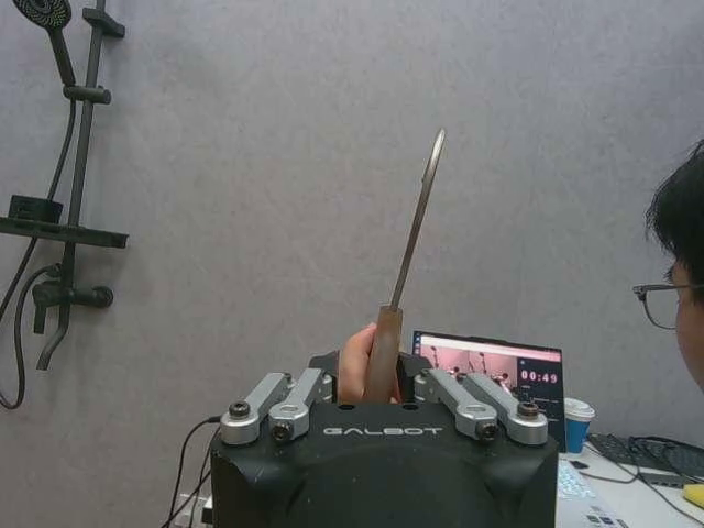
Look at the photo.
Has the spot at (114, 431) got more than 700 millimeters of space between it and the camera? yes
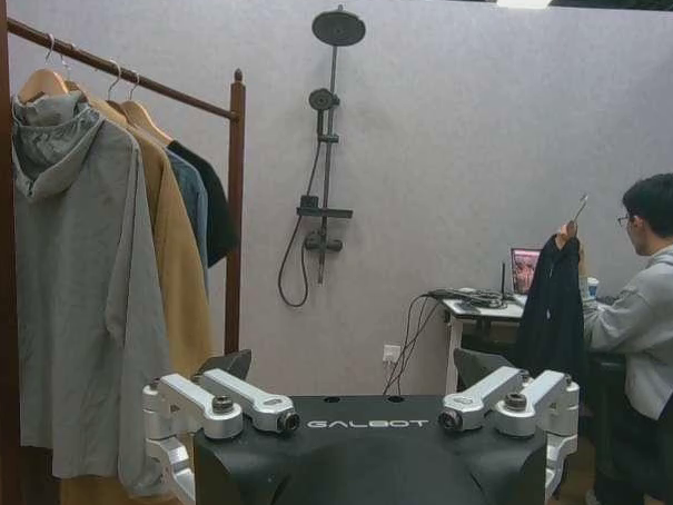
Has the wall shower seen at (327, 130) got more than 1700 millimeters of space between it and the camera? yes
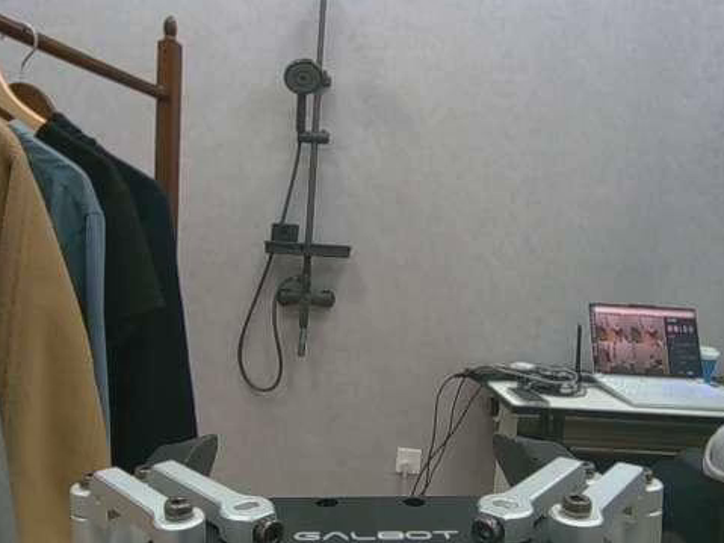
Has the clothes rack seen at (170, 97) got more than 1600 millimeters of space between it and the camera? no
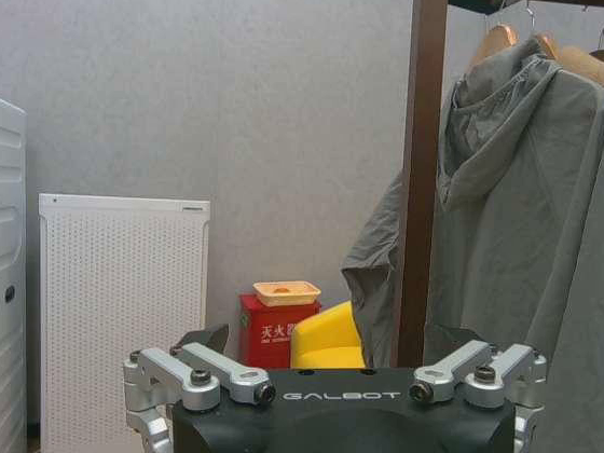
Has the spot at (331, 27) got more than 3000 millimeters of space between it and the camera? no
